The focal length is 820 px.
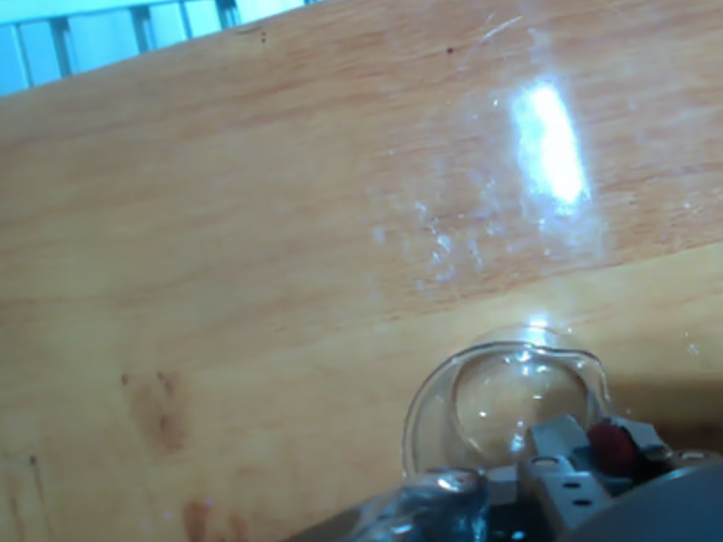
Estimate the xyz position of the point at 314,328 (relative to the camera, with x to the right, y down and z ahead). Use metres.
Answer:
(-0.023, 0.028, 0.414)

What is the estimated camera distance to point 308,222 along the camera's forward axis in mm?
414

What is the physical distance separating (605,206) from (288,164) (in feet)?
0.516

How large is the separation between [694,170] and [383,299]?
0.528 ft

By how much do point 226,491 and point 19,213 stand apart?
0.180 m

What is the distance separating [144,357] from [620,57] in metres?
0.278

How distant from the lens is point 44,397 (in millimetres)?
445

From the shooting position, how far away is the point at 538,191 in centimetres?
38.9

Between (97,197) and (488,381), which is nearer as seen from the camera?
(488,381)

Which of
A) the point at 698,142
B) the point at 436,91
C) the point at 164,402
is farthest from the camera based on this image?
the point at 164,402

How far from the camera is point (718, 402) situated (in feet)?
1.215

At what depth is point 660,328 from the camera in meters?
0.376

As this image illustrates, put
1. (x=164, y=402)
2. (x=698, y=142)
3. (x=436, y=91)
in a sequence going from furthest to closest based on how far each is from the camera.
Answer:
(x=164, y=402), (x=436, y=91), (x=698, y=142)

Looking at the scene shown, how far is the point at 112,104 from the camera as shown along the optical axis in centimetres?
43.8

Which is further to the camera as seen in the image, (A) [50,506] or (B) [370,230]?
(A) [50,506]

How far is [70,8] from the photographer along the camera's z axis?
0.443 meters

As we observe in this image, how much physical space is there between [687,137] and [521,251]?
0.309ft

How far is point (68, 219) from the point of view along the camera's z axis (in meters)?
0.443

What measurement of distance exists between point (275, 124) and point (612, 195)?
17.0 cm

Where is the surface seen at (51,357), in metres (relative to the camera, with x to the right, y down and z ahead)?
(-0.158, 0.044, 0.444)

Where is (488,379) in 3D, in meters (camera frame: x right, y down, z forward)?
(0.061, 0.052, 0.393)

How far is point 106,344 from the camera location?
438 millimetres

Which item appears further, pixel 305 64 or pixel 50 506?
pixel 50 506
